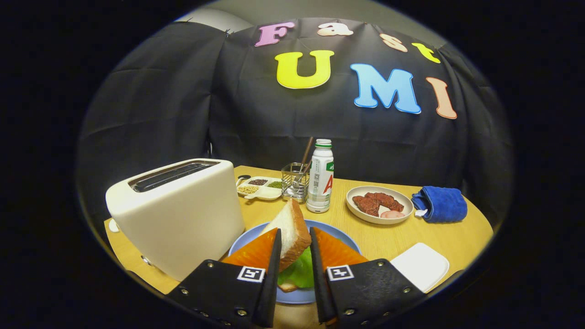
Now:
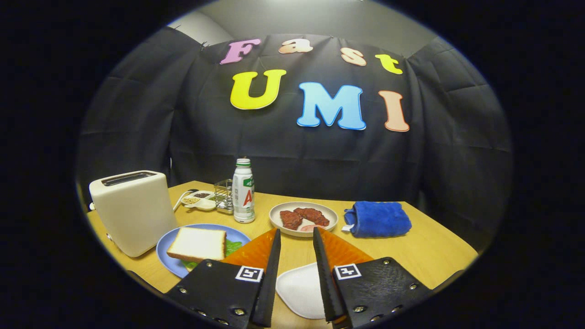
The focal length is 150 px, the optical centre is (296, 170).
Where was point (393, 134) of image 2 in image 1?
[444, 120]
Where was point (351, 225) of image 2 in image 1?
[424, 211]
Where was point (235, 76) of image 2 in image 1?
[277, 57]
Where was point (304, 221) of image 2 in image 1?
[380, 207]
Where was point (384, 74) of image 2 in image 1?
[425, 61]
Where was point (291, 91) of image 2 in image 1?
[342, 72]
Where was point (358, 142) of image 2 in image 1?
[414, 126]
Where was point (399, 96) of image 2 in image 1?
[444, 84]
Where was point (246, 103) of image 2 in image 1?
[297, 82]
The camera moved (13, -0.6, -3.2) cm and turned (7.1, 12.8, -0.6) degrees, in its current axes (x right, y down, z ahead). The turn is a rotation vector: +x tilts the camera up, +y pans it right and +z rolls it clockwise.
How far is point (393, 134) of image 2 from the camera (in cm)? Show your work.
Match in image 1: (444, 120)
Lens distortion: too large to triangulate
Depth: about 65.8 cm
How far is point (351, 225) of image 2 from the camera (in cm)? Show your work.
Match in image 1: (424, 211)
Lens distortion: too large to triangulate
Depth: about 37.7 cm
